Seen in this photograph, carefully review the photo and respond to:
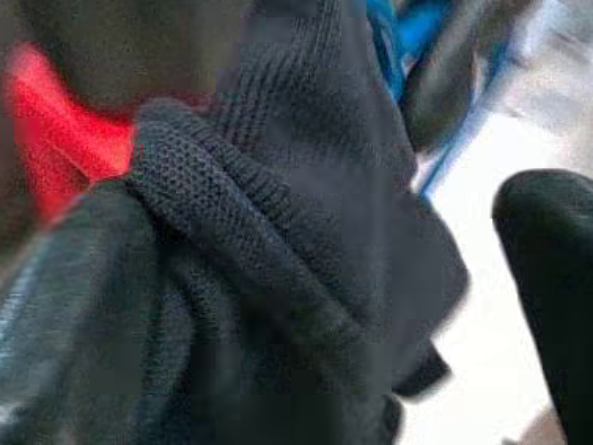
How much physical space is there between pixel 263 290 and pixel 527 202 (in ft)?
0.13

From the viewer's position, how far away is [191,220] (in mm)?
86

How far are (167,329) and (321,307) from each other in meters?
0.02

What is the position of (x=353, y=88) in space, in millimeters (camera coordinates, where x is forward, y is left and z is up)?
(96, -8, 20)

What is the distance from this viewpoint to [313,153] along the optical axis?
9.6cm

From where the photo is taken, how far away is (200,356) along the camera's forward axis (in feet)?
0.31

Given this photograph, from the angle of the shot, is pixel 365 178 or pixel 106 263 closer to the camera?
pixel 106 263

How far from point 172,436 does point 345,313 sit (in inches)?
1.24

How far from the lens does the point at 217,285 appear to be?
0.09 metres

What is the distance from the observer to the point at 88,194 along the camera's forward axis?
88 mm

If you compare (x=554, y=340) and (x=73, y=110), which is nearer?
(x=554, y=340)

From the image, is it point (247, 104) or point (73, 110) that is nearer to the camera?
point (247, 104)

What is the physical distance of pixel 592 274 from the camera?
76 mm

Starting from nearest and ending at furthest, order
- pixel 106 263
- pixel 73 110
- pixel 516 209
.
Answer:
1. pixel 106 263
2. pixel 516 209
3. pixel 73 110

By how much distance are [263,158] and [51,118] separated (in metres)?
0.63

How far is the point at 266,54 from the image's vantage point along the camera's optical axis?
96 millimetres

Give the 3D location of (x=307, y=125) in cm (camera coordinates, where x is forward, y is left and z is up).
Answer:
(9.5, -0.2, 1.5)

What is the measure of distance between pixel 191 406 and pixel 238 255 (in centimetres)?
2.6

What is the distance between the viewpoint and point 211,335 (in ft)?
0.30

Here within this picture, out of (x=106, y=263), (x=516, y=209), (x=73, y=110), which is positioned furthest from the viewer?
(x=73, y=110)

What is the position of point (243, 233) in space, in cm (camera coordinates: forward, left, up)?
(8.7, 0.7, -0.1)

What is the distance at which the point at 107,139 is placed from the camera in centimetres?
62.5
